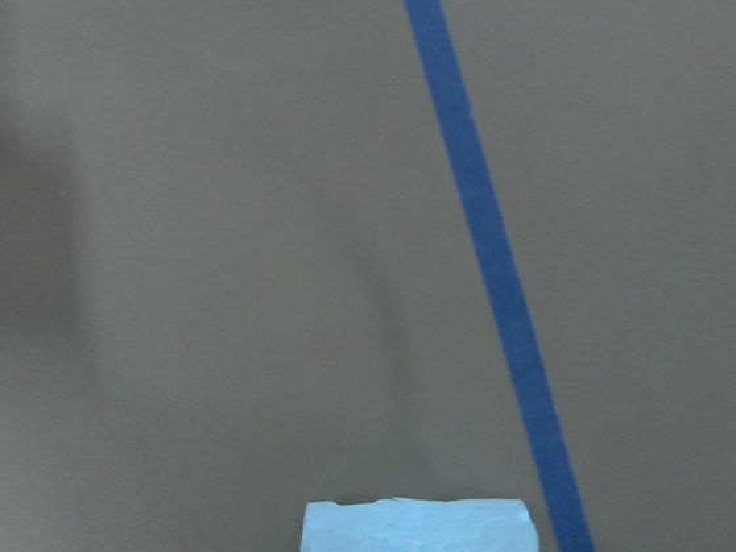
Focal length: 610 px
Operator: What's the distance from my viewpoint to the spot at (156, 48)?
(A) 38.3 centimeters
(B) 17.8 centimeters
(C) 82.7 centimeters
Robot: B
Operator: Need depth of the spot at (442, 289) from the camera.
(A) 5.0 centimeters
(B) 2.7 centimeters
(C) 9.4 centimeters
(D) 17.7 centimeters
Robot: D
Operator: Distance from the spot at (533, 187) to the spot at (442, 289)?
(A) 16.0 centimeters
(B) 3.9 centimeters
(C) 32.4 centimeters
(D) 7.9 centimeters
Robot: B
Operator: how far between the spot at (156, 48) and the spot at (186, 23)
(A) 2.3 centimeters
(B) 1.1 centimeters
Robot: B
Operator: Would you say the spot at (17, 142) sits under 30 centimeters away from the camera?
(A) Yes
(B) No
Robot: A
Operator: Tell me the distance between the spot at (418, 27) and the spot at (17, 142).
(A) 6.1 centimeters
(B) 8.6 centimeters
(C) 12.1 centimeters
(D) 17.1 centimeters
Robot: C
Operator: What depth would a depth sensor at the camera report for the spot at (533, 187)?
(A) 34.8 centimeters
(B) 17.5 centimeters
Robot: B
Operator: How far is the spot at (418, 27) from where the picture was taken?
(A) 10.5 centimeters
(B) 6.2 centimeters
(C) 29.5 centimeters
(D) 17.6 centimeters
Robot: D
